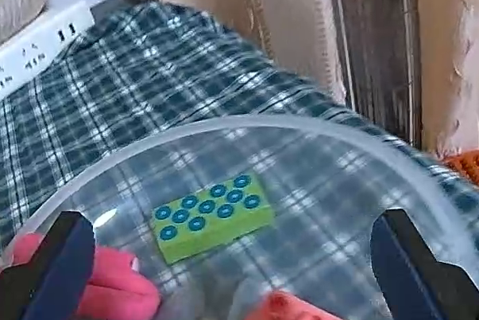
### Which way along the image's horizontal axis does the white power strip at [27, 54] need to go to meet the green plate brick at [195, 223]? Reply with left or right.
right

### In this photo, would you say the green plate brick at [195, 223] is down or up from the white power strip?
down

### The white power strip stays put; to reach it, must the green plate brick at [195, 223] move farther from the camera or closer to it?
farther

